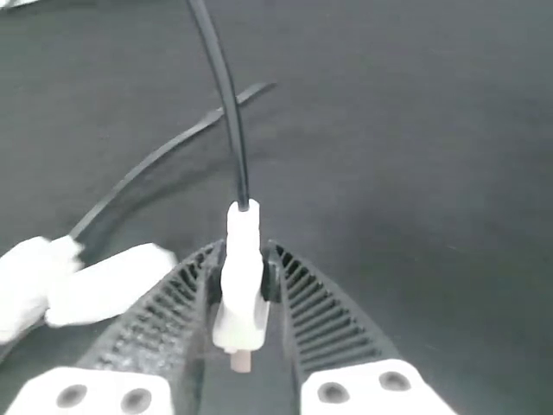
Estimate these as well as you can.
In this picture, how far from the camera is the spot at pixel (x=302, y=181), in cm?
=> I'd estimate 20.2 centimeters.
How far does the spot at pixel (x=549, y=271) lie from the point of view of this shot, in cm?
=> Around 18.0 centimeters.
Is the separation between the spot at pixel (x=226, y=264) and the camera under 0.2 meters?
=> yes
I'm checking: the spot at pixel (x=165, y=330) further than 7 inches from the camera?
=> no
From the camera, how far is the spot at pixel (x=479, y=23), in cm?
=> I'd estimate 21.7 centimeters.
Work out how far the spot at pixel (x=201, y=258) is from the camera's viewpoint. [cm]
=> Its depth is about 12.3 centimeters.
